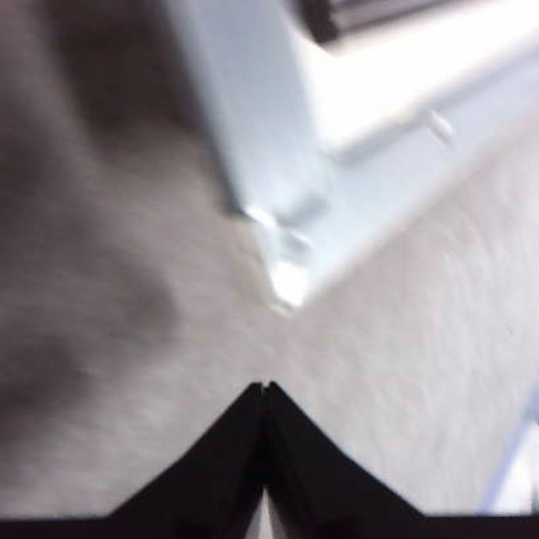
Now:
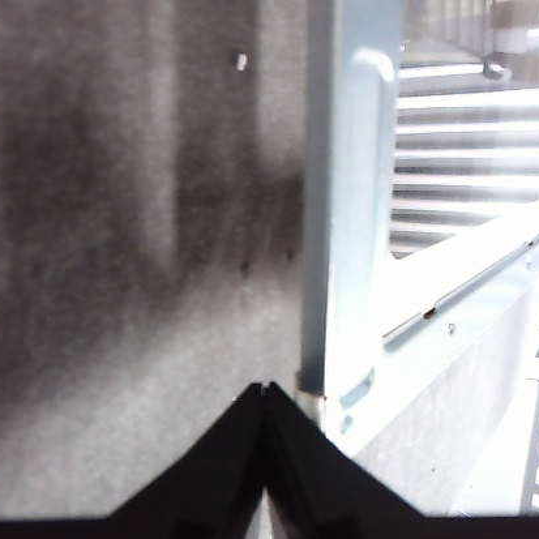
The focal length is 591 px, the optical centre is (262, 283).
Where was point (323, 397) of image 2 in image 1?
[254, 219]
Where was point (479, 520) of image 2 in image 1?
on the gripper
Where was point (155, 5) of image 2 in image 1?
out of view
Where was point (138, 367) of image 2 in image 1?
[84, 249]
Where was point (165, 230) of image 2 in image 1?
[68, 93]
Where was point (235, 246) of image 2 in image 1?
[172, 103]
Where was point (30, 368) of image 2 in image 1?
out of view
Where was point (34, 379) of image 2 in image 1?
out of view
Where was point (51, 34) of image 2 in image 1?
out of view
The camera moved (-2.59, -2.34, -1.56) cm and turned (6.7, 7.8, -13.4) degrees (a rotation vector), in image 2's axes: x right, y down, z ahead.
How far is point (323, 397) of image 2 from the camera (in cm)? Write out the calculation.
Match in image 1: (254, 219)
Lens distortion: small
With the camera's turn undone = (254, 219) rotated by (-6.7, -7.8, 13.4) degrees = (181, 278)
Parallax in x = 181 − 323 = -142 px
Pixels from centre = 181 − 262 = -81 px
Depth = (focal length × move right − pixels from centre × move ahead) / parallax = (591 × (-2.59) − (-81) × (-1.56)) / (-142) = (-1530.69 − 126.36) / (-142) = -1657.05 / (-142) = 11.7 cm
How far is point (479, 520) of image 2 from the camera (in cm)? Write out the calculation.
Match in image 1: it moves with the camera, so can't triangulate
Depth by eye ≈ 5.6 cm
